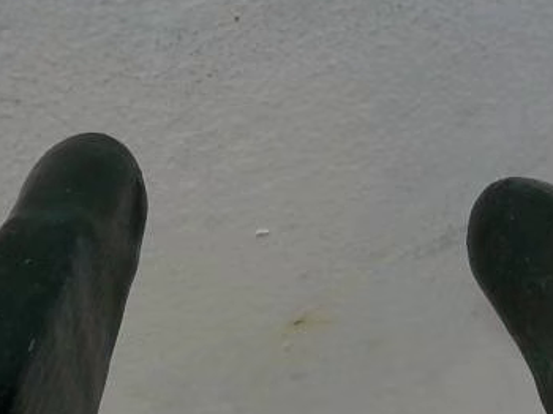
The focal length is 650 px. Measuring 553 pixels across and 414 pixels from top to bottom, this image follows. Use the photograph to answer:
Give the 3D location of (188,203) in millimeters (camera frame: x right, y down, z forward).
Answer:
(-27, -1, 201)

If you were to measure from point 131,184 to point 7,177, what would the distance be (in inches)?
3.72

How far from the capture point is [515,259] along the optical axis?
92 mm

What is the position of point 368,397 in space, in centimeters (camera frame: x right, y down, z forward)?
(4.4, 9.1, 31.7)

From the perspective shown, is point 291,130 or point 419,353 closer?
point 291,130

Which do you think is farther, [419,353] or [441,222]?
[419,353]

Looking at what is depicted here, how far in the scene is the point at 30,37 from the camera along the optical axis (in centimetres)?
15.0

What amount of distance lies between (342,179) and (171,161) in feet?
0.185

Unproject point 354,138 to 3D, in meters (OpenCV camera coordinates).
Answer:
(0.024, -0.021, 0.198)

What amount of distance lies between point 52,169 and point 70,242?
23 mm

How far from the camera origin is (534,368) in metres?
0.090

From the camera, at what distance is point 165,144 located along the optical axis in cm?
18.3

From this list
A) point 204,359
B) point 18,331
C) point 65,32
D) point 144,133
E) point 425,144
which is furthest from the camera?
point 204,359

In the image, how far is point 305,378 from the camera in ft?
0.953

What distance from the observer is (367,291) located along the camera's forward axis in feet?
0.841

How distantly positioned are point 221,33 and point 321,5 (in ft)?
0.088

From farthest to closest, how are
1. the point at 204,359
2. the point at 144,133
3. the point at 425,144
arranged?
the point at 204,359, the point at 425,144, the point at 144,133

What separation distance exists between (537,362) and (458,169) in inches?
5.42

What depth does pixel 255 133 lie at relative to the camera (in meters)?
0.188

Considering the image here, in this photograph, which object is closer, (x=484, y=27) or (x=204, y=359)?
(x=484, y=27)

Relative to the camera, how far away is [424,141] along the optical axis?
0.677ft

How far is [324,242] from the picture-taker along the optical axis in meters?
0.230
